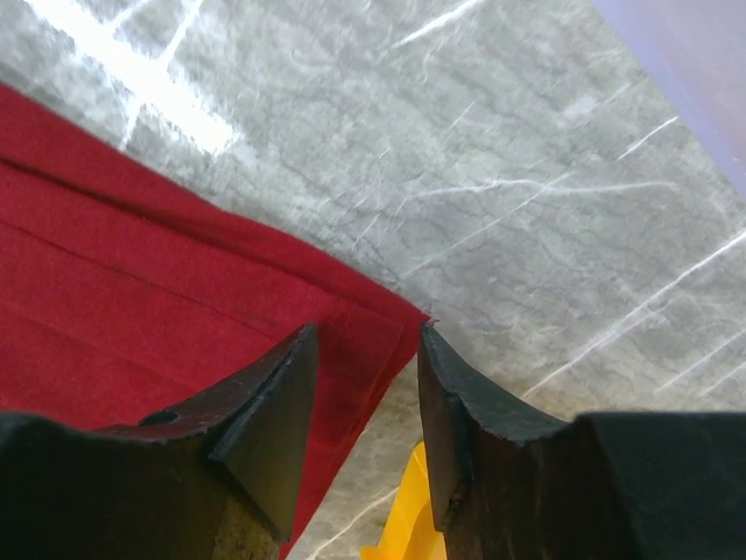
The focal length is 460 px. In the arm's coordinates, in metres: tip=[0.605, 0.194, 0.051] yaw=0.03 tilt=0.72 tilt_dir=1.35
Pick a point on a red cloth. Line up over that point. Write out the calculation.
Red cloth: at (141, 292)
Going straight down, the gripper lands at: (358, 321)
Offset right in the picture: about -0.072 m
Offset up in the picture: about 0.013 m
Picture right, in the arm's axes = (cos(yaw), sin(yaw)) = (cos(0.03), sin(0.03)) = (1.000, 0.030)
Picture up, in the arm's axes = (-sin(yaw), cos(yaw)) = (-0.030, 1.000)
Move = offset right * picture right + offset up * picture up = -0.072 * (1.000, 0.030) + 0.013 * (-0.030, 1.000) = (-0.072, 0.011) m
Goal = tip + move = (0.605, 0.194) + (-0.072, 0.011) = (0.533, 0.205) m
Length of the move = sqrt((-0.072)^2 + 0.011^2) = 0.073 m
Already lined up (within 0.02 m)? 0.073 >= 0.02, so no
